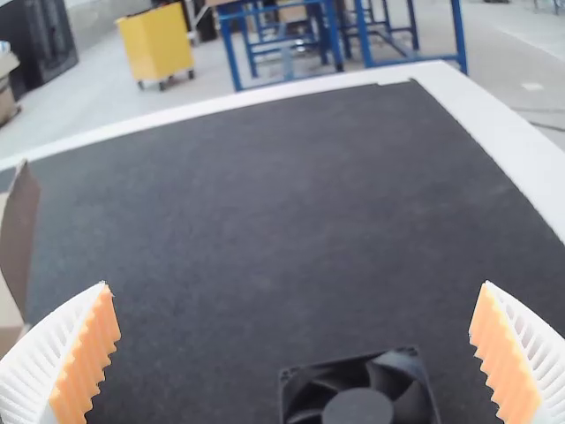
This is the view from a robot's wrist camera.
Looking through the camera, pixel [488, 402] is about 27.7 centimeters away.
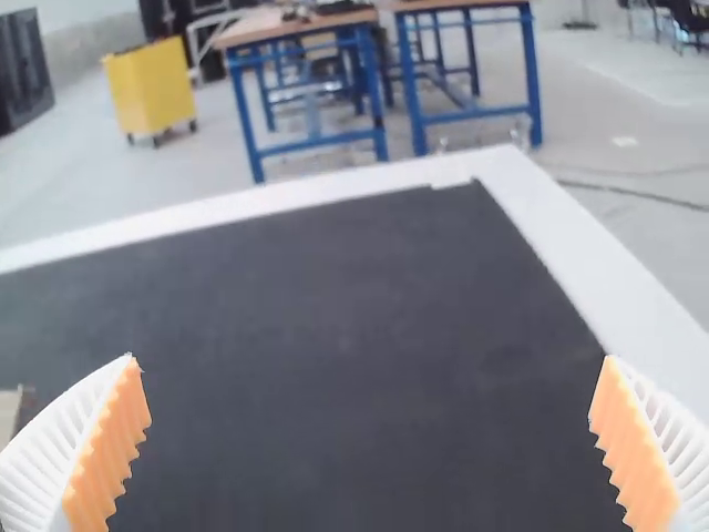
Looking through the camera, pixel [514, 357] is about 55.3 centimeters away.
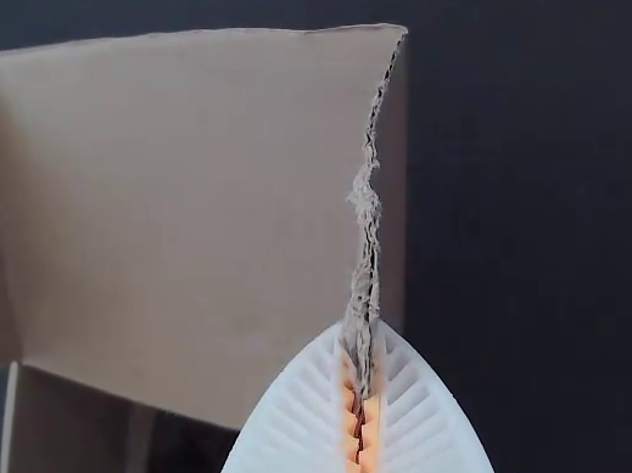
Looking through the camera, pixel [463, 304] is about 28.4 centimeters away.
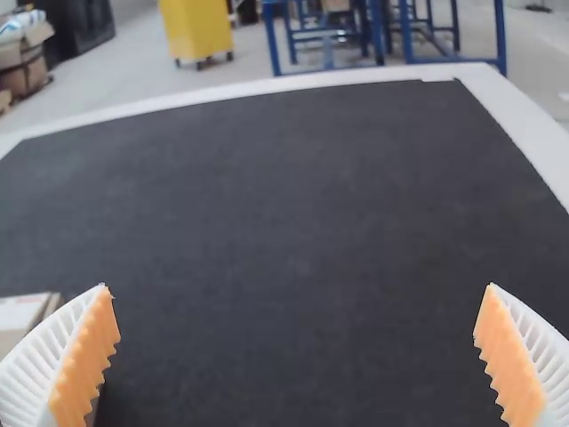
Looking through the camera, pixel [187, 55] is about 441.2 centimeters away.
